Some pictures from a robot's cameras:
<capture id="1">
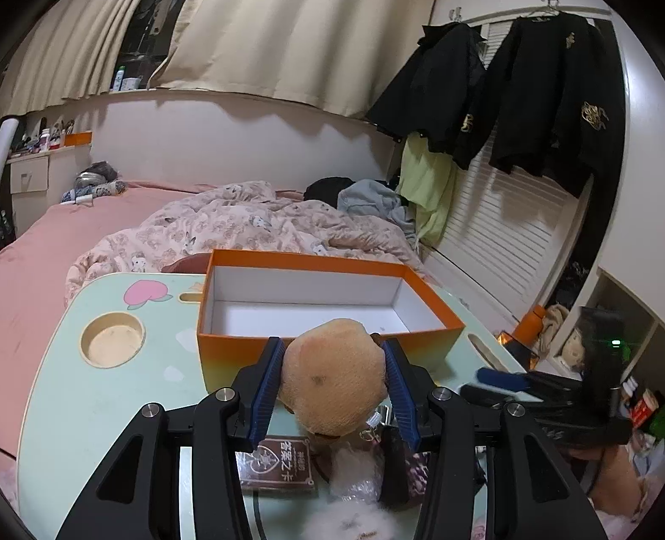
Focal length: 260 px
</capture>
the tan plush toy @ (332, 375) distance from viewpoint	0.099 meters
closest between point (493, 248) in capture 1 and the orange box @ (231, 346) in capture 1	the orange box @ (231, 346) in capture 1
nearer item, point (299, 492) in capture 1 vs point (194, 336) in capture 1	point (299, 492) in capture 1
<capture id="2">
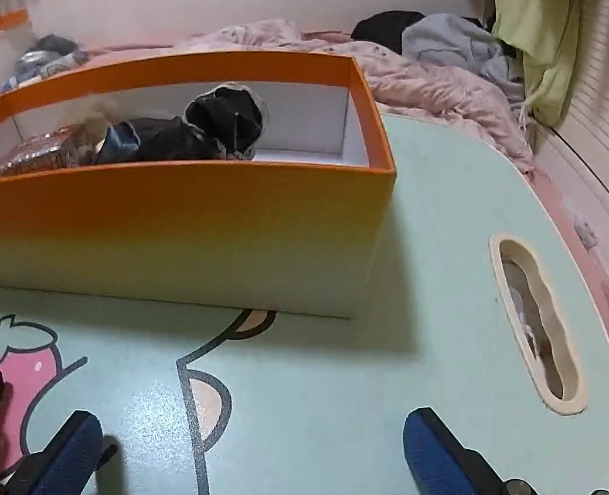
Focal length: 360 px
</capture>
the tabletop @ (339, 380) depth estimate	0.123 meters
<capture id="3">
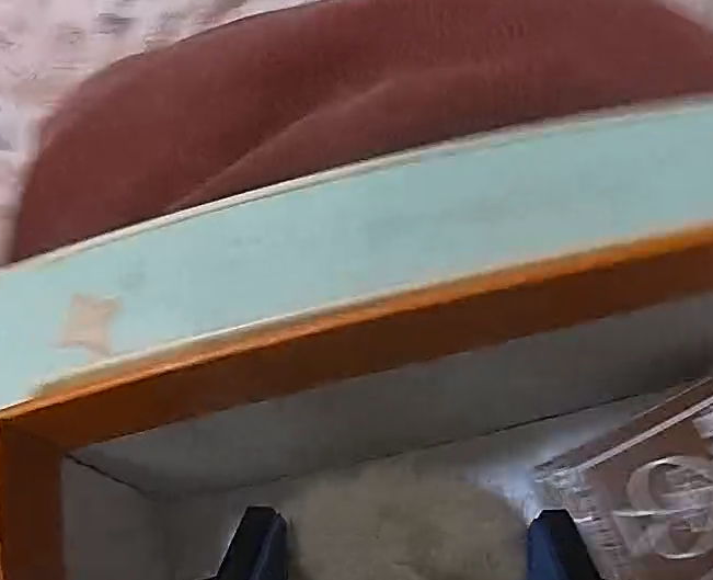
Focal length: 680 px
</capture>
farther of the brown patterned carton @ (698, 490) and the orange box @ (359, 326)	the brown patterned carton
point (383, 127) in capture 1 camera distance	1.195 meters
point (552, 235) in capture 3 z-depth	0.174 meters
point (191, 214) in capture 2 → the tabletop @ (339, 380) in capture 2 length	0.077 meters
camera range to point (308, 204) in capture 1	1.252 meters
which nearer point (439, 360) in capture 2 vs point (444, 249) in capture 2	point (439, 360) in capture 2
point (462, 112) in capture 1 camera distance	0.734 meters
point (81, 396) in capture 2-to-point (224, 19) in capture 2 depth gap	1.088 meters
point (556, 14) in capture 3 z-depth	0.219 meters
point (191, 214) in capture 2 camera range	0.110 meters
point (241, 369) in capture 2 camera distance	0.123 meters
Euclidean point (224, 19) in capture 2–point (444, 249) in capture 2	1.408 meters
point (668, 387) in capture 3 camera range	0.147 meters
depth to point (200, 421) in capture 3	0.119 meters
